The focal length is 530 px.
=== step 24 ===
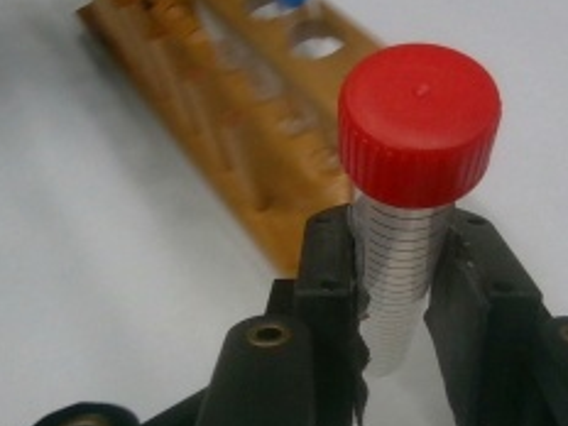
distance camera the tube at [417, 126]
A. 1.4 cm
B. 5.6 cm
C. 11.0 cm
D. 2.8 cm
B
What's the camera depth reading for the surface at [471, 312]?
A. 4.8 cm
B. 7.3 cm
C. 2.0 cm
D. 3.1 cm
B
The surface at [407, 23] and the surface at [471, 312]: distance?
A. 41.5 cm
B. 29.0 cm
B
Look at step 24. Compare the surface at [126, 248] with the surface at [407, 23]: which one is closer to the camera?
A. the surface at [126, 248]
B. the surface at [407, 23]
A
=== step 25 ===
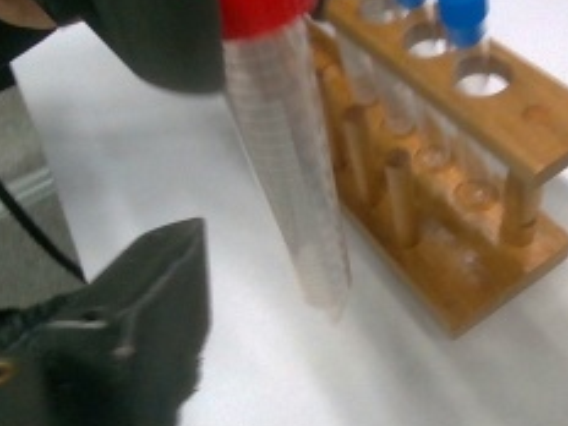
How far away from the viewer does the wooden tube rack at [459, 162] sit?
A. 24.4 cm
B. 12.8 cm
A
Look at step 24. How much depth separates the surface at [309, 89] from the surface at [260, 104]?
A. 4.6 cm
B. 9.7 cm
B
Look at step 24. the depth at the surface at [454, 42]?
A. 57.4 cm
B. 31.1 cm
B
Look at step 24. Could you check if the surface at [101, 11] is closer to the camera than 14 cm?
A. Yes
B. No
B
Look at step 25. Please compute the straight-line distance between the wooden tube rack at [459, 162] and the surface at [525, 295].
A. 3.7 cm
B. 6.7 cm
B
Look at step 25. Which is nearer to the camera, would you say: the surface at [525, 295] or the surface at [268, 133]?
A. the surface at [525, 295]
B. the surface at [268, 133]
B
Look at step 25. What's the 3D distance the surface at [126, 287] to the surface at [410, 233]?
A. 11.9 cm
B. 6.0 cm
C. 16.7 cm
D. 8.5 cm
C
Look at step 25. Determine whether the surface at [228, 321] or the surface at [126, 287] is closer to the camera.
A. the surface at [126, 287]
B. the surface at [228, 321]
A
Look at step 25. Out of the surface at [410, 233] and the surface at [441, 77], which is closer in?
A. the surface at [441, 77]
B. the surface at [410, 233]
A
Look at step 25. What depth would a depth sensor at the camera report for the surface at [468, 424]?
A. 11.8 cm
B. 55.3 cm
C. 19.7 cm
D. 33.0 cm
C
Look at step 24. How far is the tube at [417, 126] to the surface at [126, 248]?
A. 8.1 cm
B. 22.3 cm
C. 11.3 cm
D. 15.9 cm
B
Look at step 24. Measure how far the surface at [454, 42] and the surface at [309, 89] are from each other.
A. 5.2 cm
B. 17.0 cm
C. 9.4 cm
B
